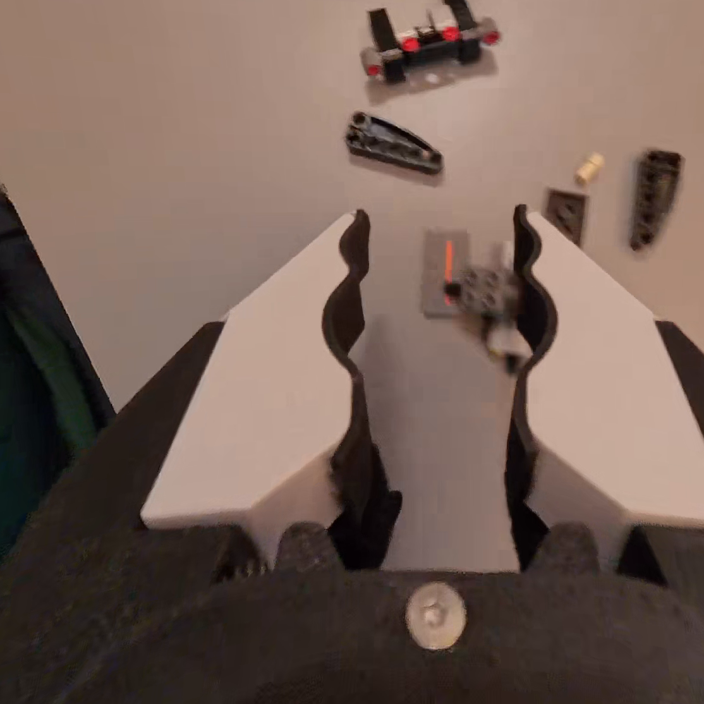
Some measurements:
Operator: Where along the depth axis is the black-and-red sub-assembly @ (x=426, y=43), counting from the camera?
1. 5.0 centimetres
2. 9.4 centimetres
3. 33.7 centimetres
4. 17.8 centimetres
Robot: 4.
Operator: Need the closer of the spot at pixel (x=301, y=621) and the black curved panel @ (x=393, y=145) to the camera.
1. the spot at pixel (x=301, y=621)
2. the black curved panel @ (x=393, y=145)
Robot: 1.
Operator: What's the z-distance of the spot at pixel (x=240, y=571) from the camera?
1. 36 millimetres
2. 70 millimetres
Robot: 2.
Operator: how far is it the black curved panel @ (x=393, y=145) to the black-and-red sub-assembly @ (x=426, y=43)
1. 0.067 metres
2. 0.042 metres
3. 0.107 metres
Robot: 2.
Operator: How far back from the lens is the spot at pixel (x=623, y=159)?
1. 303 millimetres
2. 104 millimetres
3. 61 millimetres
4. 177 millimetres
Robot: 4.
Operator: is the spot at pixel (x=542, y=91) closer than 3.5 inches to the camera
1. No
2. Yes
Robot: 1.
